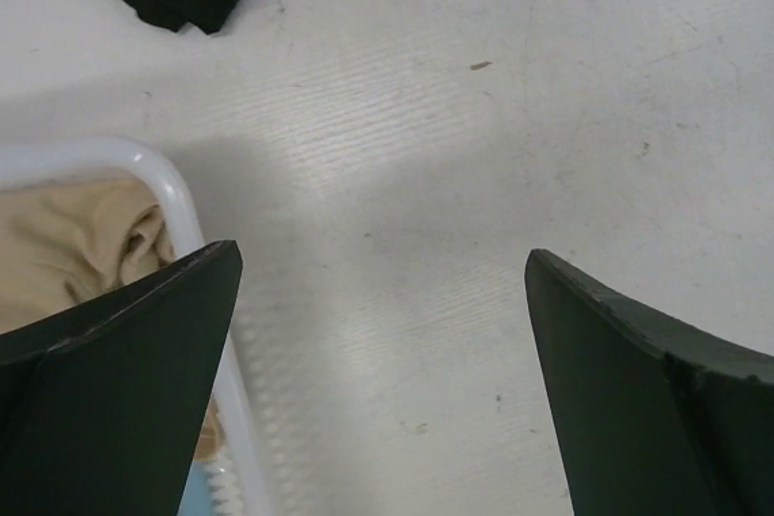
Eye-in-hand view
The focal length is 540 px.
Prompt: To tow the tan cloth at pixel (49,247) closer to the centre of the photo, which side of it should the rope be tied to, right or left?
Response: right

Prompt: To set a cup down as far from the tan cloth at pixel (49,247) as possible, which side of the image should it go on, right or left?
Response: right

